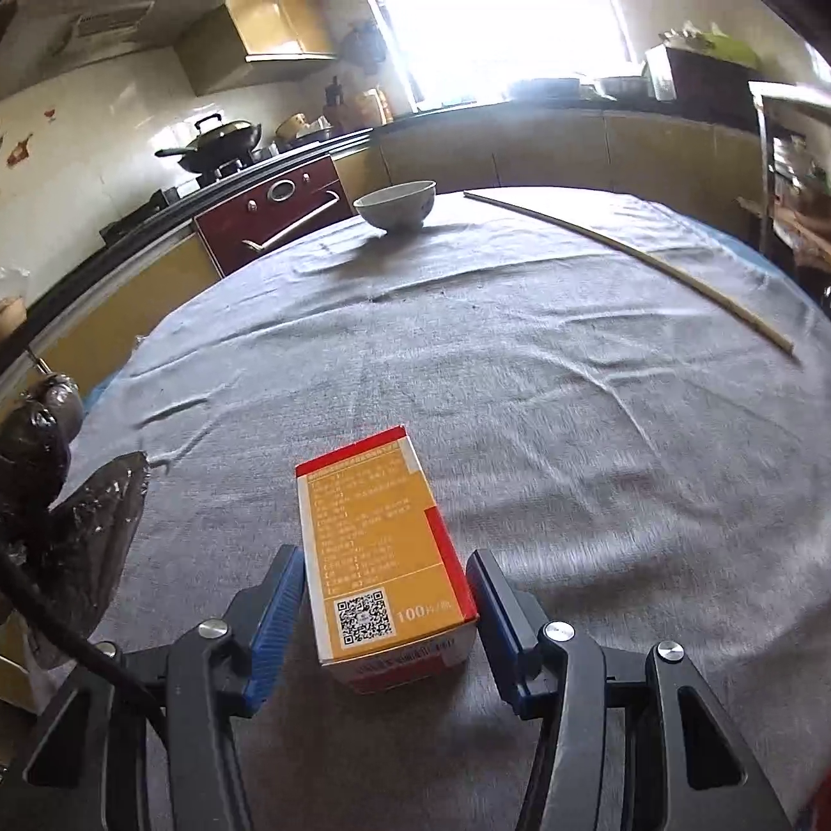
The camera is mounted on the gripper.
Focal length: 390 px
object width the orange box at pixel 381,549: 4.6 centimetres
the long stick at pixel 629,250 to the orange box at pixel 381,549 dist: 37.3 centimetres
the long stick at pixel 629,250-the orange box at pixel 381,549 closer to camera: the orange box
